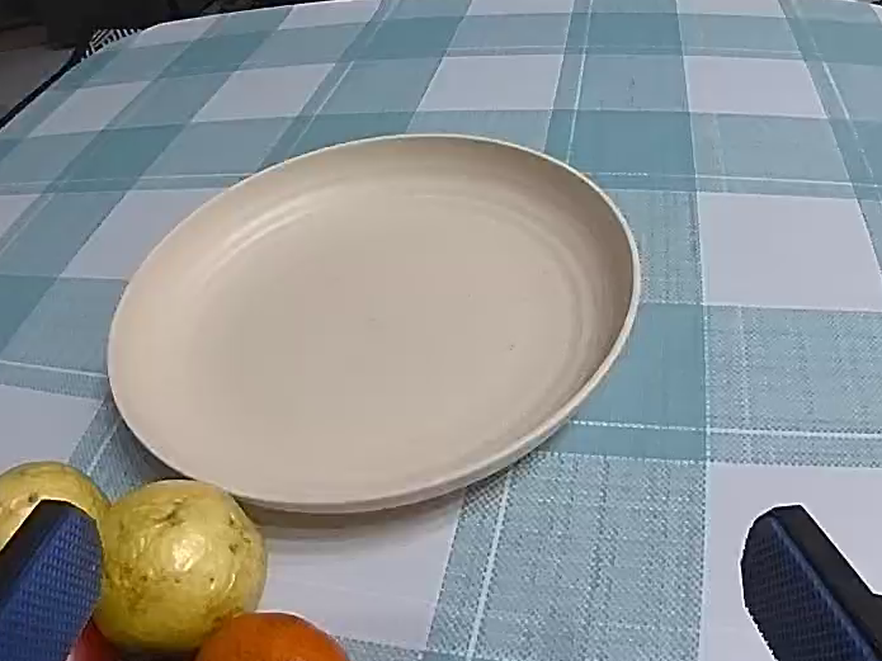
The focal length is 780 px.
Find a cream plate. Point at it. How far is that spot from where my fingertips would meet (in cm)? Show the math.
Where the fingertips would meet: at (429, 515), depth: about 12.9 cm
Cream plate: at (375, 311), depth: about 30.0 cm
Forward = object depth - fingertip depth = 30.0 - 12.9 = 17.1 cm
Right of the fingertips: about -1.9 cm
Down from the fingertips: about -3.2 cm
Straight-line distance = sqrt(forward^2 + right^2 + down^2) = sqrt(17.1^2 + (-1.9)^2 + (-3.2)^2) = 17.5 cm
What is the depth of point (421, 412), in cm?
26.0
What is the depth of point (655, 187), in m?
0.340
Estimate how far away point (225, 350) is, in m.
0.297
